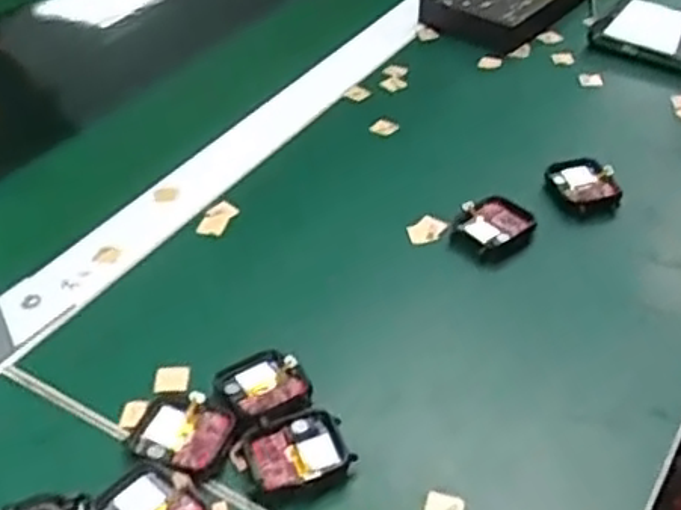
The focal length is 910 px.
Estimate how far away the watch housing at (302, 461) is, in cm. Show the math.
Opposite edges: (237, 470), (340, 422)
Real span ≈ 5.0 cm
Span in pixels = sqrt((340 - 237)^2 + (470 - 422)^2) = 114 px
Depth = focal length * real span / span in pixels = 910 * 5.0 / 114 = 39.9 cm
